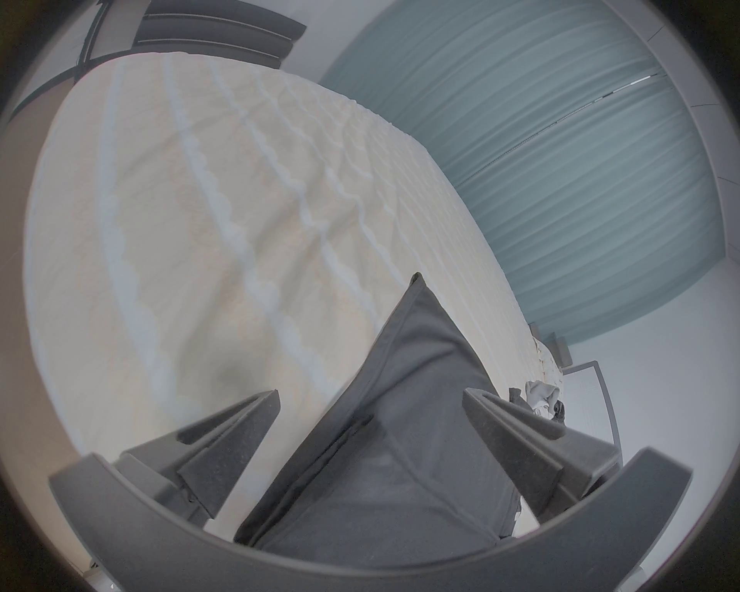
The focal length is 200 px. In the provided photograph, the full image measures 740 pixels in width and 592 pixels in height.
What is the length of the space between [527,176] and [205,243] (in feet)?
5.57

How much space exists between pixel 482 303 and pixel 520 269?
4.179 feet

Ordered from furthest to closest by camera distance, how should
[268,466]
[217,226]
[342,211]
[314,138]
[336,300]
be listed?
[314,138] → [342,211] → [336,300] → [217,226] → [268,466]

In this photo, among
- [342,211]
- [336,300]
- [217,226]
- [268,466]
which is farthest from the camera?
[342,211]

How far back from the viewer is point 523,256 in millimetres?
1280

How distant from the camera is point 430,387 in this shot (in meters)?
0.20

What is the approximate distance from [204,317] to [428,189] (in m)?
0.62

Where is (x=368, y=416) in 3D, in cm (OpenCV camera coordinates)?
(0.0, 8.5, 12.9)

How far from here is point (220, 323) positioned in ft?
0.33

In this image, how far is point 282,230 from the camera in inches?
5.96

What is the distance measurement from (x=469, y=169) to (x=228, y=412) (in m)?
1.68

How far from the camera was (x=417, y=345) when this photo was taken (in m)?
0.21

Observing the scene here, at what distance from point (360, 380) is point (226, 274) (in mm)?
118

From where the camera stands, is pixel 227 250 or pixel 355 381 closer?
pixel 227 250

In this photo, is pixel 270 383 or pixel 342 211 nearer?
pixel 270 383

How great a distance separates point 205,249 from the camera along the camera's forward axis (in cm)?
10.5

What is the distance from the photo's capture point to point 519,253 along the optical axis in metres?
1.29

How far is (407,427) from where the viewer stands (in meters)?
0.16

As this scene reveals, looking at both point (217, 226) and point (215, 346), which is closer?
point (215, 346)

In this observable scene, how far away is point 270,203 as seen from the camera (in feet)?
0.49

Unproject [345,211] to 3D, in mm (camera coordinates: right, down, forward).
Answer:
(-27, -96, 216)

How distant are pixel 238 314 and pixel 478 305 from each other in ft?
1.54

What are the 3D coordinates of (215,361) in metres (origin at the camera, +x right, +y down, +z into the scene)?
(-0.084, 0.036, 0.090)
